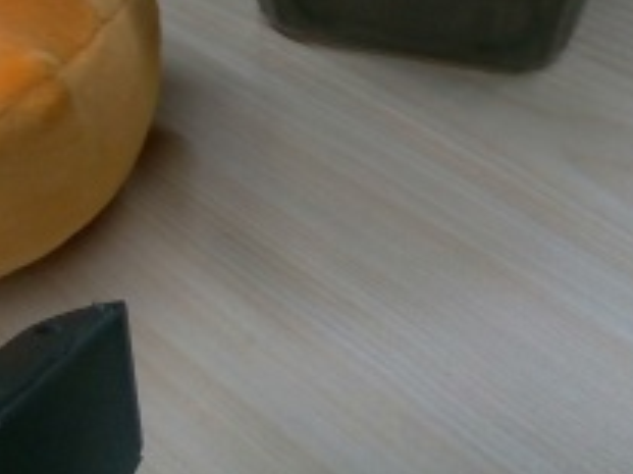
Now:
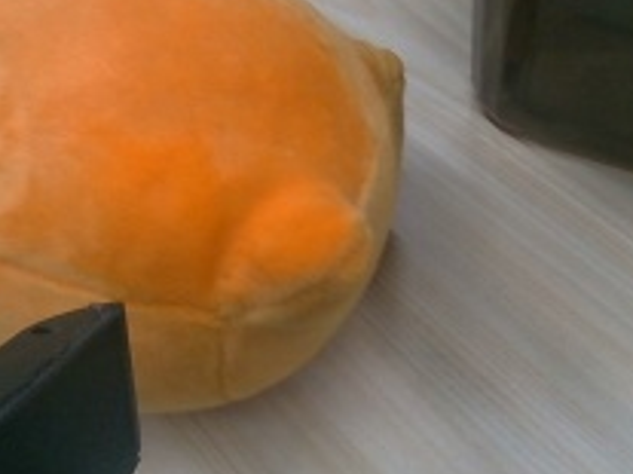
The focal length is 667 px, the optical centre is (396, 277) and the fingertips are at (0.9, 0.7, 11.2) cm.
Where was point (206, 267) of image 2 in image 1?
out of view
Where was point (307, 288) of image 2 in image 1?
out of view
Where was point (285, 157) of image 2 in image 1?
out of view
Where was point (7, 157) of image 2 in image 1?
out of view
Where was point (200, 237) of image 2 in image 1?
out of view
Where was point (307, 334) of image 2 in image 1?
[26, 182]
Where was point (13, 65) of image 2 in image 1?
out of view
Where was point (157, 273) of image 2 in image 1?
out of view
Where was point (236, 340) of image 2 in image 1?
out of view
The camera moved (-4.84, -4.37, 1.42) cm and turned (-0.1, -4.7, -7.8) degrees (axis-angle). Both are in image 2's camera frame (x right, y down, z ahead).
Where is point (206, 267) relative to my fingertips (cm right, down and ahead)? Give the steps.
In image 1: out of view, so can't triangulate
Depth by eye ≈ 12.4 cm
Right of the camera = (x - centre x) × depth / focal length = (206 - 396) × 12.4 / 667 = -3.5 cm
Down from the camera = (y - centre y) × depth / focal length = (267 - 277) × 12.4 / 667 = -0.2 cm
Offset = (right, down, depth) - fingertips = (-3.5, -0.2, 12.4) - (0.9, 0.7, 11.2) = (-4.4, -0.9, 1.2) cm
If I closed now, would that point be between the fingertips? maybe
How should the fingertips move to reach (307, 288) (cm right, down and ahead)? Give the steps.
In image 1: out of view, so can't triangulate
Depth by eye ≈ 12.8 cm
Right of the camera = (x - centre x) × depth / focal length = (307 - 396) × 12.8 / 667 = -1.7 cm
Down from the camera = (y - centre y) × depth / focal length = (288 - 277) × 12.8 / 667 = 0.2 cm
Offset = (right, down, depth) - fingertips = (-1.7, 0.2, 12.8) - (0.9, 0.7, 11.2) = (-2.6, -0.5, 1.6) cm
If I closed now, would that point be between the fingertips? no
